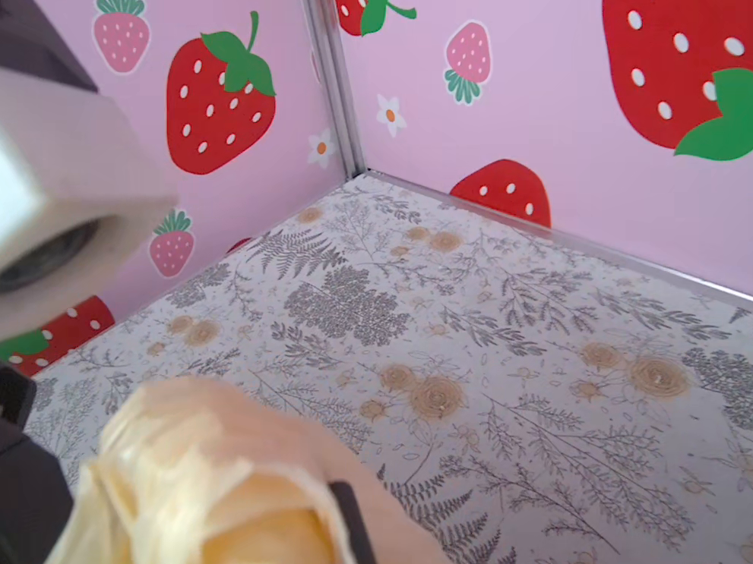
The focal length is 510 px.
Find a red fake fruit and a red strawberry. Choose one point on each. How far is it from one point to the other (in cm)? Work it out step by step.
Red fake fruit: pixel (504, 186), depth ≈ 65.0 cm
Red strawberry: pixel (220, 78), depth ≈ 71.3 cm
Offset in the image plane ≈ 40.2 cm
Depth offset = 71.3 − 65.0 = 6.3 cm
Total distance = √(offset in the image plane² + depth offset²) = √(40.2² + 6.3²) = 40.7 cm
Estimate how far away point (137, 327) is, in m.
0.63
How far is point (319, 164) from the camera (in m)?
0.85
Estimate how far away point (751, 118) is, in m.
0.41
